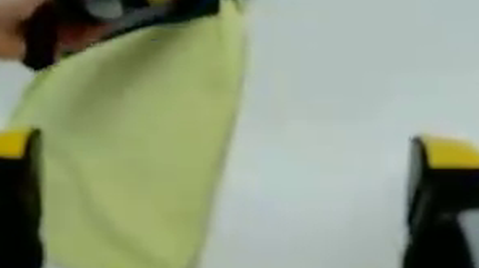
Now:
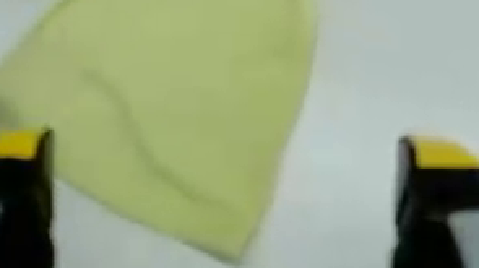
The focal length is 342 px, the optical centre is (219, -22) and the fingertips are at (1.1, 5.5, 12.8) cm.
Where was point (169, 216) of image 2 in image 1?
out of view
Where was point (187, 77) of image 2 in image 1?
[126, 133]
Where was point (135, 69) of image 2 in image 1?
[85, 135]
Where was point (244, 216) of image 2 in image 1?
[176, 265]
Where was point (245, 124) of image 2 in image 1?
[177, 169]
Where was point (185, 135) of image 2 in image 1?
[126, 191]
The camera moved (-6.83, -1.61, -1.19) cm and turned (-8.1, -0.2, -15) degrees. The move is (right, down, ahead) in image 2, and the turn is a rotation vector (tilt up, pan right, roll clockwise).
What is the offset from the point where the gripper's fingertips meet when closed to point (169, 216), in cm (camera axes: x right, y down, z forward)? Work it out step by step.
In image 1: out of view, so can't triangulate
Depth by eye ~ 16.4 cm
Right of the camera ~ -2.9 cm
Down from the camera ~ 14.0 cm
Offset = (right, down, depth) - fingertips = (-2.9, 14.0, 16.4) - (1.1, 5.5, 12.8) = (-4.0, 8.5, 3.6) cm
Between the fingers? no
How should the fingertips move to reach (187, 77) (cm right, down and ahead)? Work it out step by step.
In image 1: (126, 133)
Lens distortion: too large to triangulate
Depth by eye ~ 26.1 cm
Right of the camera ~ -2.5 cm
Down from the camera ~ 7.8 cm
Offset = (right, down, depth) - fingertips = (-2.5, 7.8, 26.1) - (1.1, 5.5, 12.8) = (-3.6, 2.3, 13.3) cm
Between the fingers? no
